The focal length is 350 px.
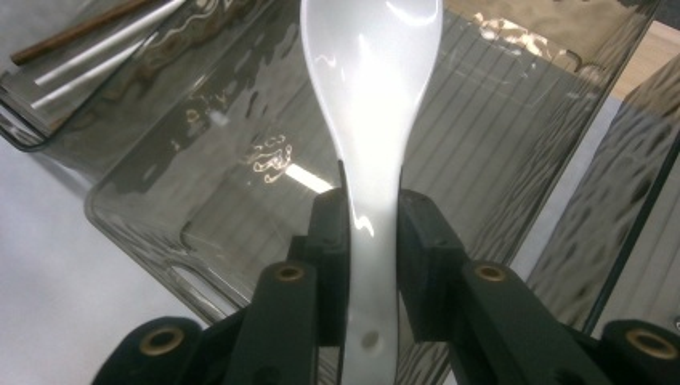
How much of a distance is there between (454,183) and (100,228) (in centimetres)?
18.4

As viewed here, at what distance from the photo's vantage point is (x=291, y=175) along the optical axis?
0.22 meters

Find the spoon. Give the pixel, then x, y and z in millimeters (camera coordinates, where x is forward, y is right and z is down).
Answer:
[369, 103], at (78, 7, -20)

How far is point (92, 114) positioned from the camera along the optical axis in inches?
6.36

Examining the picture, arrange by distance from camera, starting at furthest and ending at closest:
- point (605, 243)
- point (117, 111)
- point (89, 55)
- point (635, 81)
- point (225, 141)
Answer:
point (89, 55), point (635, 81), point (225, 141), point (117, 111), point (605, 243)

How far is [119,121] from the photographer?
0.17 meters

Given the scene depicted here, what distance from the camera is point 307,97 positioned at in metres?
0.24

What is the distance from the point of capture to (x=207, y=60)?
198mm

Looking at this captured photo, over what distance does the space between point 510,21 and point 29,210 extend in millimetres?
348

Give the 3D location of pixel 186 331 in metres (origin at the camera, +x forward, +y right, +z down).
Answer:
(0.058, -0.026, 0.023)

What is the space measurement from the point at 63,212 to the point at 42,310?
6.0 centimetres

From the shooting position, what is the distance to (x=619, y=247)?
129 millimetres

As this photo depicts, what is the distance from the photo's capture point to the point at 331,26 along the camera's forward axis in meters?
0.07

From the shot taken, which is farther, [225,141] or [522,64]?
[522,64]

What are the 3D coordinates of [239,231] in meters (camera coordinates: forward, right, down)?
(0.213, -0.061, 0.024)

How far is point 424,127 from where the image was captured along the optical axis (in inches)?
8.92

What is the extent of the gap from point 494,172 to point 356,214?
163 mm

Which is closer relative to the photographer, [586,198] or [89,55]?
[586,198]
